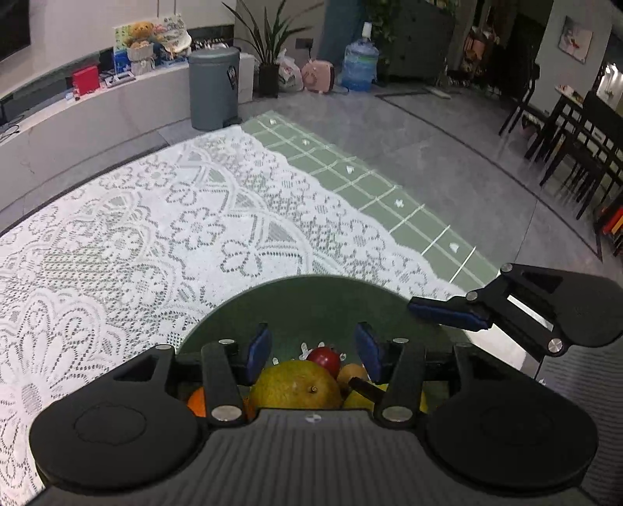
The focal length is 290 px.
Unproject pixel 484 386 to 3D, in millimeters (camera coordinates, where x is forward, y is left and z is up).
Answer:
(62, -45, -34)

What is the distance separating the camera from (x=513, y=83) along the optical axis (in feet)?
10.561

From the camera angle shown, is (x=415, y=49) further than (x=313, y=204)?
Yes

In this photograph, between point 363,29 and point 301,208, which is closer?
point 301,208

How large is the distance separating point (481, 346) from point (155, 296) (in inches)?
13.51

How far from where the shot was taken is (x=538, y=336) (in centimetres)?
9.8

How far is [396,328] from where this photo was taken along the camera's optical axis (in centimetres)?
20.2

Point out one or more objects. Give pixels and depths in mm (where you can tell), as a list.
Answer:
- potted plant (269, 51): 1434 mm
- green checked cloth (389, 195): 408 mm
- orange (197, 401): 144 mm
- white lace cloth (156, 234)
- grey pedal bin (213, 90): 1127 mm
- blue water jug (360, 64)

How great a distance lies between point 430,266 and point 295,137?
323 mm

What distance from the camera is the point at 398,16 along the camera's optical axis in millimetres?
1692

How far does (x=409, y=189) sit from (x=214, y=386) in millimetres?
1235

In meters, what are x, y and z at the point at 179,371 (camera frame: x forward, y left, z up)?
(0.088, 0.046, -0.039)

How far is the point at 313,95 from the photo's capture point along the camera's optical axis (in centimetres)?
176.2

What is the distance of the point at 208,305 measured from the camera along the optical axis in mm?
258

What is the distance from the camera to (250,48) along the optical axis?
1424mm

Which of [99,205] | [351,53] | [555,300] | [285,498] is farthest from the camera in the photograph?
[351,53]

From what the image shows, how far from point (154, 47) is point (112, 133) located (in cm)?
52.0

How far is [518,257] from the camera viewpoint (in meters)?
1.018
